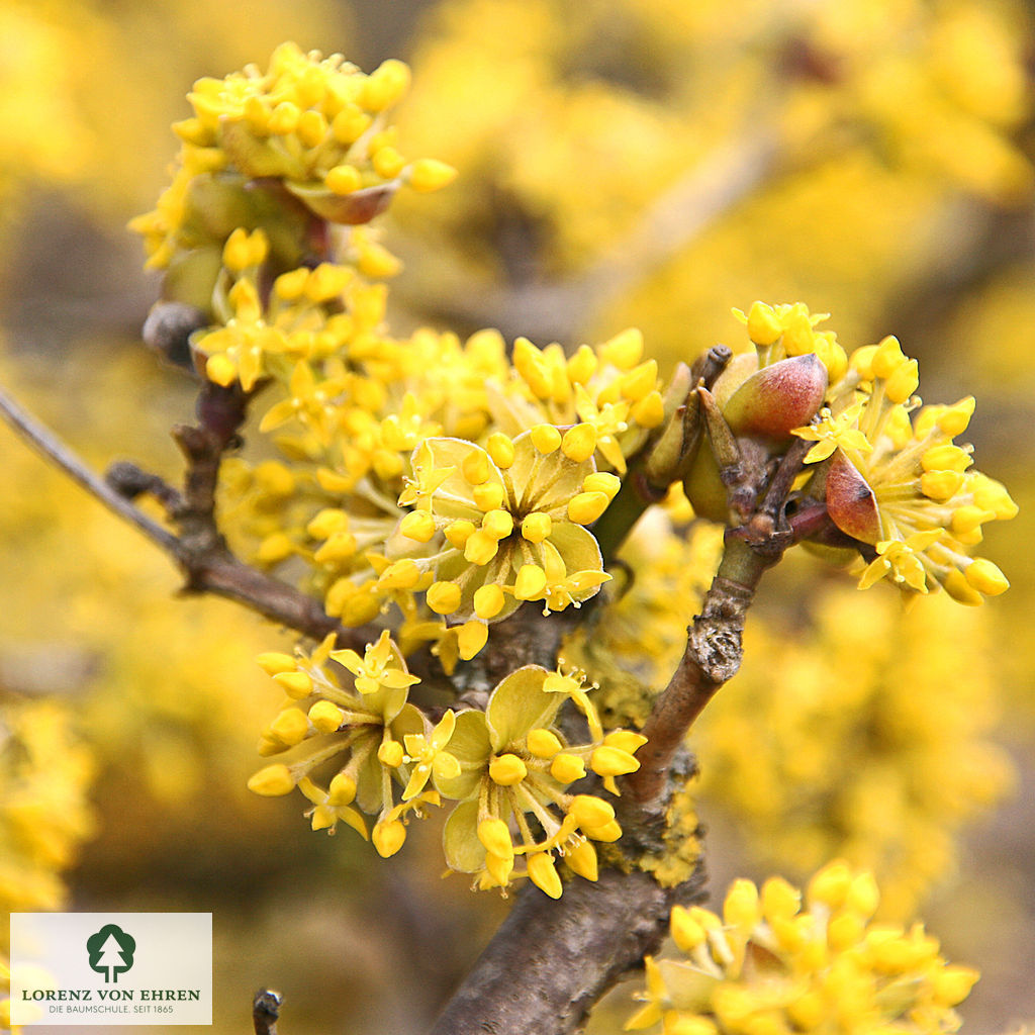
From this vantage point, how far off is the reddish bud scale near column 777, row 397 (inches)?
5.9 in

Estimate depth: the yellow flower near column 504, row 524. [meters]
0.148 m

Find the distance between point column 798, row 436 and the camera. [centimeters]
15.1 cm

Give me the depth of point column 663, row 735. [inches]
6.1 in

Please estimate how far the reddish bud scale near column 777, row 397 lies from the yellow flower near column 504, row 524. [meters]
0.028 m

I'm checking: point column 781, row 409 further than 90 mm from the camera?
yes

